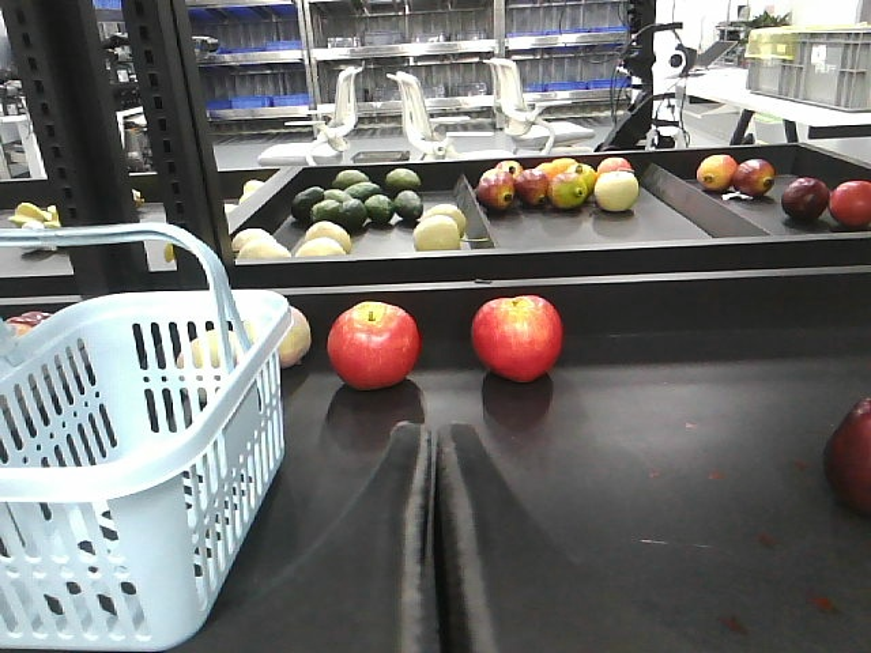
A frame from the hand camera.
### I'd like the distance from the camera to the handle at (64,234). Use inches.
16.5 inches

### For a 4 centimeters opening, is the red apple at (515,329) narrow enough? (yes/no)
No

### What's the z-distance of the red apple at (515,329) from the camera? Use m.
0.684 meters

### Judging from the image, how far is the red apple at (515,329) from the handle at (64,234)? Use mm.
415 millimeters

